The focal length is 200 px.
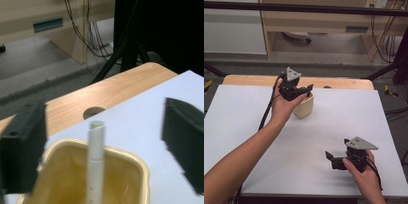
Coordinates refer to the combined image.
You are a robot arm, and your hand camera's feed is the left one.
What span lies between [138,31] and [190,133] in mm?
1358

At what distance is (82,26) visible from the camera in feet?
4.877

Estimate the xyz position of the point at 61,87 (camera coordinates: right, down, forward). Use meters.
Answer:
(-0.293, -0.104, 1.434)

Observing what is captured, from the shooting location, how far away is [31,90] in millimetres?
1385

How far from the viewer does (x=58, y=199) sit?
19.2cm

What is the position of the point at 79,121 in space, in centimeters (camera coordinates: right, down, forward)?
(-4.2, 3.6, 36.1)

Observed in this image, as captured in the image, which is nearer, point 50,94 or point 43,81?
point 50,94

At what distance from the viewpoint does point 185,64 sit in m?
1.364

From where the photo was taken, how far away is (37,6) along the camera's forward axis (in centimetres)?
120.9

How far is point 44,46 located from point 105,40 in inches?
23.09

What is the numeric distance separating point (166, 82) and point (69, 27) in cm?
118.3

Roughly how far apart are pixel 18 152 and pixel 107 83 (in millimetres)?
394

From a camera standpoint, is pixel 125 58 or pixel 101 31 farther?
pixel 101 31

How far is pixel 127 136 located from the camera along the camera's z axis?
31.9 centimetres

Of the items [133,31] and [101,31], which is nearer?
[133,31]

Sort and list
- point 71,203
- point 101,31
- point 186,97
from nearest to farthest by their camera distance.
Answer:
point 71,203, point 186,97, point 101,31

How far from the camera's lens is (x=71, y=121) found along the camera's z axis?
1.189 ft

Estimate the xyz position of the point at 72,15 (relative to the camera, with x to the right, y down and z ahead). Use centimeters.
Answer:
(-20.6, -60.8, 139.2)

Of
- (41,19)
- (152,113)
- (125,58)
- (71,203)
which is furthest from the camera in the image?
(125,58)

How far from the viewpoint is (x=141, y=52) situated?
1.419m

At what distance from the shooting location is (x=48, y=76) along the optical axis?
1.529 m

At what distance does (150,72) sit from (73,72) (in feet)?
3.763

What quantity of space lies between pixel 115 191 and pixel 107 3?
1.561 metres
